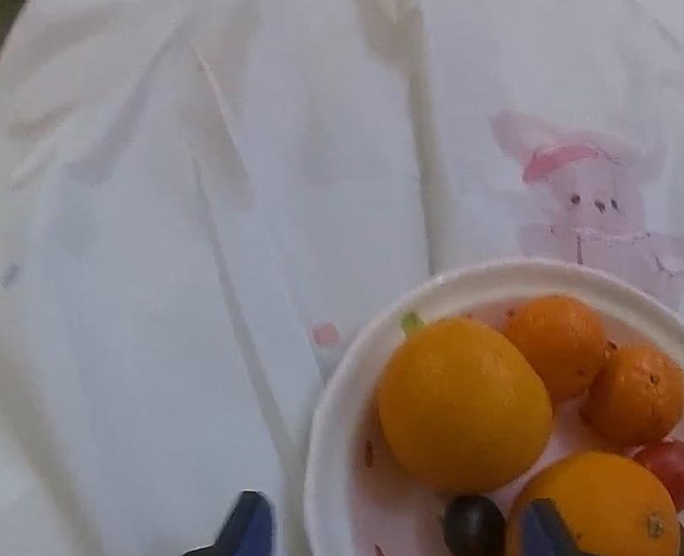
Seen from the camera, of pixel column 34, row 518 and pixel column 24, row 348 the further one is pixel column 24, row 348.
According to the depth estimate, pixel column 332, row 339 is 20.5cm from the camera.
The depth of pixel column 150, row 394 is 18.0cm.
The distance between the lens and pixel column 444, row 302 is 20.6cm.
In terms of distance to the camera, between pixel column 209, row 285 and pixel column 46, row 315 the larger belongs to pixel column 209, row 285.
